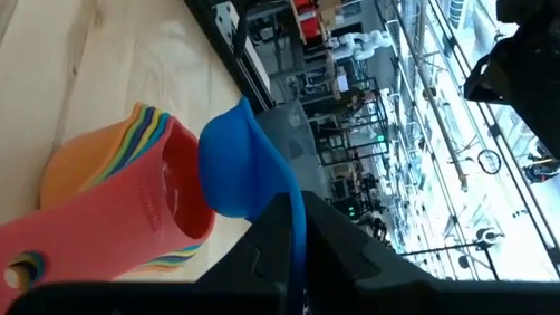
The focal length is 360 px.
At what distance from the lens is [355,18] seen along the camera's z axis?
4.273 meters

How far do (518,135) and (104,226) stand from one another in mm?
4378

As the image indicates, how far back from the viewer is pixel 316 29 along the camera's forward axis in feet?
11.740

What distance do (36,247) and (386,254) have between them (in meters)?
0.098

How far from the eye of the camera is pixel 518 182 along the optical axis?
145.06 inches

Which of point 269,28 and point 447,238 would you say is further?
point 447,238

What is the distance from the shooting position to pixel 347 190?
459.7cm

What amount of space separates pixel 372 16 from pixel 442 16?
0.810 metres

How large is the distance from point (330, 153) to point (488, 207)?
1811 millimetres

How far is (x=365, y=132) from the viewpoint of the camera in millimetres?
4591

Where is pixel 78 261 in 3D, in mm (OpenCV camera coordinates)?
(-65, 34, 114)

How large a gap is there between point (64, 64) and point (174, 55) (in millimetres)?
163

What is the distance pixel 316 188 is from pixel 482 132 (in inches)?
161.98

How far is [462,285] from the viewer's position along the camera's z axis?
37mm

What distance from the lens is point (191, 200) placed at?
19.2 centimetres

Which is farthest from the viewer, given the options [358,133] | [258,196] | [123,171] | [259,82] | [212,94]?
[358,133]

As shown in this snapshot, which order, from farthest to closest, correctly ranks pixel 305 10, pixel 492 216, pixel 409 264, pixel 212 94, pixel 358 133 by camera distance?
pixel 358 133 → pixel 492 216 → pixel 305 10 → pixel 212 94 → pixel 409 264

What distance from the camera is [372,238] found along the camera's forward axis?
0.077 metres

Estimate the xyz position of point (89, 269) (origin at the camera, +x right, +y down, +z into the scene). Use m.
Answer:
(-0.064, 0.038, 0.118)

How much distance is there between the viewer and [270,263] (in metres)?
0.065

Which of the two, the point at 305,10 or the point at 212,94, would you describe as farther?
the point at 305,10

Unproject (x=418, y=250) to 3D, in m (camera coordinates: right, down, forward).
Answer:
(1.638, 1.102, 4.449)

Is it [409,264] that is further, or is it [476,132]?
[476,132]
